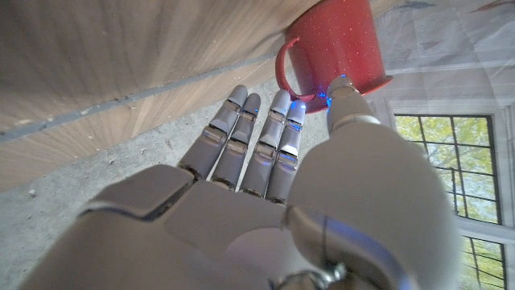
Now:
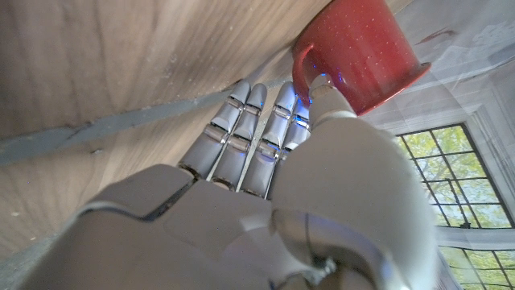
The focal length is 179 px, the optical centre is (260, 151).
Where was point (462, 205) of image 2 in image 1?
[457, 195]
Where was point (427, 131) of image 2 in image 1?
[448, 117]
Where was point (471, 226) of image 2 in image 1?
[459, 214]
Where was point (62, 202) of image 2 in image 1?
[113, 132]
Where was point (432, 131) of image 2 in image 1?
[453, 118]
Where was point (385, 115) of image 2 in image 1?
[407, 91]
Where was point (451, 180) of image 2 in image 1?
[454, 170]
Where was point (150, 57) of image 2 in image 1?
[158, 66]
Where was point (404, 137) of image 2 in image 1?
[421, 118]
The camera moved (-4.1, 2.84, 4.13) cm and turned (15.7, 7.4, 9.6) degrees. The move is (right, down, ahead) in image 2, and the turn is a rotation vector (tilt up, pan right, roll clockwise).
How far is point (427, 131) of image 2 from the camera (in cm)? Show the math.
In image 1: (448, 117)
Lens distortion: small
Corrected for the turn = (448, 117) rotated by (-15.7, -7.4, -9.6) degrees = (397, 143)
Shift in x = 397 - 427 = -30 px
Pixels from centre = 397 - 260 = 137 px
Depth = (focal length * move right - pixels from centre * move ahead) / shift = (179 * (-4.1) - 137 * 4.13) / (-30) = (-733.9 - 565.81) / (-30) = -1299.71 / (-30) = 43.3 cm
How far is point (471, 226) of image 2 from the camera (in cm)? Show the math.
In image 1: (459, 214)
Lens distortion: small, but non-square pixels can throw off triangulation
Depth by eye ~ 47.0 cm
